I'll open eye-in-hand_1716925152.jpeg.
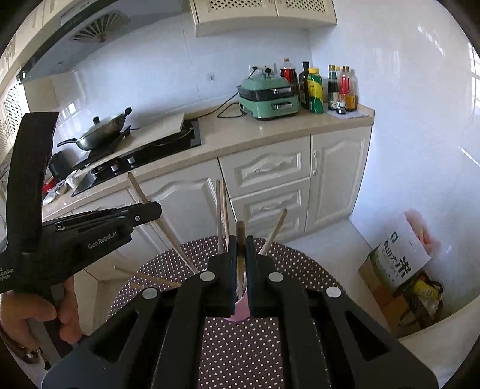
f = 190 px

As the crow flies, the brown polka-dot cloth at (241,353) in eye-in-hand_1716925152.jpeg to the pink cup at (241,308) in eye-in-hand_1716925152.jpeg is 0.101 m.
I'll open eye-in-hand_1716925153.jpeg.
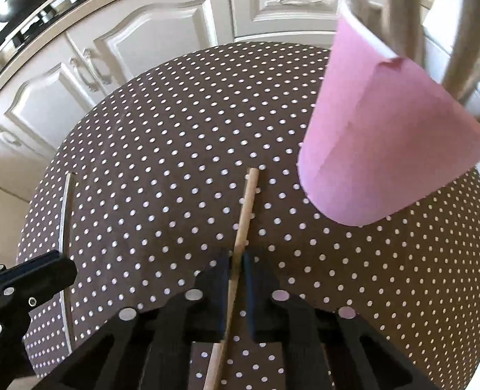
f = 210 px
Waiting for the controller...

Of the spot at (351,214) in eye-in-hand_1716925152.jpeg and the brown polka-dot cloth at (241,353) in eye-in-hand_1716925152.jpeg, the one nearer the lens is the brown polka-dot cloth at (241,353) in eye-in-hand_1716925152.jpeg.
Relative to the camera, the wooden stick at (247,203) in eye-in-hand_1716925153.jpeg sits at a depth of 0.126 m.
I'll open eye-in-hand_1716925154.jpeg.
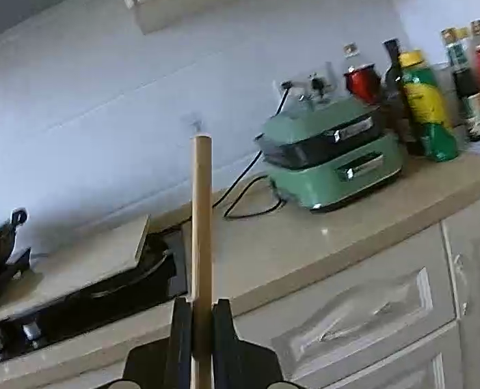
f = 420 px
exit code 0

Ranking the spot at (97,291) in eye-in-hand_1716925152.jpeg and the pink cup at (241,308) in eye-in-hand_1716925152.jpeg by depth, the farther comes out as the spot at (97,291) in eye-in-hand_1716925152.jpeg.
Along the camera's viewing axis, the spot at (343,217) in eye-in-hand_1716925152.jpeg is 1.214 m out.
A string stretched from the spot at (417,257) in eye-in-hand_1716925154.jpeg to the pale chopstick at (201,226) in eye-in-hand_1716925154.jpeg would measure 0.648 m.
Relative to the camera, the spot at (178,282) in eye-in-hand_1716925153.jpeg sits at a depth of 0.115 m.
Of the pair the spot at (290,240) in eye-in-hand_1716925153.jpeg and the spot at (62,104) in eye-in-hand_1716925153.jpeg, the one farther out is the spot at (62,104) in eye-in-hand_1716925153.jpeg.
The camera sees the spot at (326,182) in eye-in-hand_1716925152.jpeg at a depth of 0.902 m.
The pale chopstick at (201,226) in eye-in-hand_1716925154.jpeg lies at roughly 0.123 m from the camera.
